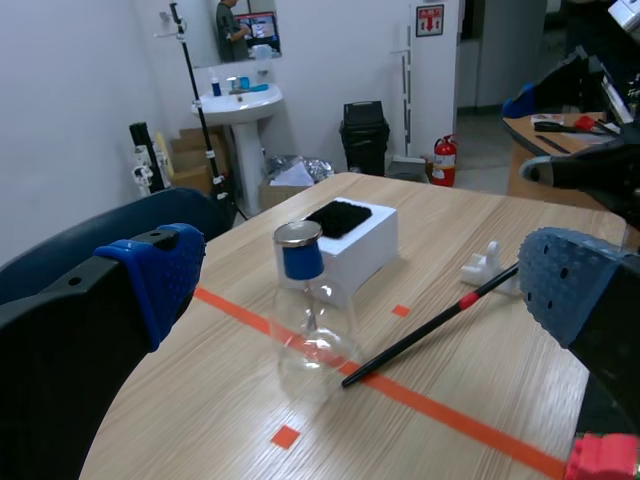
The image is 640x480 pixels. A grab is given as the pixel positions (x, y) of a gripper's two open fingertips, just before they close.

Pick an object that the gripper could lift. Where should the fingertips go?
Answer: [[272, 271], [332, 249]]

